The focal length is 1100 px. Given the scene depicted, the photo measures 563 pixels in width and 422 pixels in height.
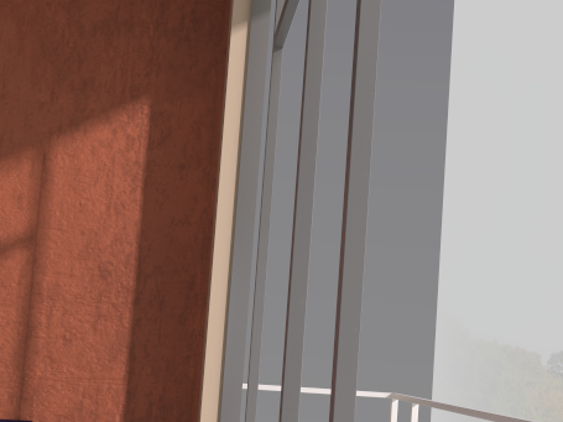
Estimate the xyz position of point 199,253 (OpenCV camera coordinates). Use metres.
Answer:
(-0.42, 0.22, 5.62)

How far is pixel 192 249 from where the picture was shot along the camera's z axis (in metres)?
5.62

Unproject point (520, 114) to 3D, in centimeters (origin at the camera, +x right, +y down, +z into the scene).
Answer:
(495, -200, 2261)

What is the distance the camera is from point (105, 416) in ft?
18.0

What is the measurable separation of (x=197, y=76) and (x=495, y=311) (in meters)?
17.4

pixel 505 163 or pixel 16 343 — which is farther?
pixel 505 163

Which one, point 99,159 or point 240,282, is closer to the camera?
point 240,282

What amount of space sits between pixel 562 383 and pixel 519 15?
7695mm

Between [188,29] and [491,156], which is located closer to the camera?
[188,29]

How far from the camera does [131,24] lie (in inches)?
226

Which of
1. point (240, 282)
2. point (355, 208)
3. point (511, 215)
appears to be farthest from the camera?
point (511, 215)

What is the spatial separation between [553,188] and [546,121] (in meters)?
1.41

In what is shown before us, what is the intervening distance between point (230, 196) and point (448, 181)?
18.6 metres

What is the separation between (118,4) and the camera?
574 cm

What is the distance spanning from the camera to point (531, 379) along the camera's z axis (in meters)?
21.6

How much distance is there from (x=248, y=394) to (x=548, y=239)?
18.7 meters

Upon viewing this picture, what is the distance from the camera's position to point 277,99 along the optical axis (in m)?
4.14

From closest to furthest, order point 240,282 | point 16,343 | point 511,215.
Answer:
1. point 240,282
2. point 16,343
3. point 511,215

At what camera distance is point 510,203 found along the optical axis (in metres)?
22.4

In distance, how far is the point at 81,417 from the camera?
17.9 feet

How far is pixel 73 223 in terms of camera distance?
18.3 feet

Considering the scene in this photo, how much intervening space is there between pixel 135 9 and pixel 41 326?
5.55 feet

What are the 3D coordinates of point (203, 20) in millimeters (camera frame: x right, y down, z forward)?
(-404, -992, 5772)
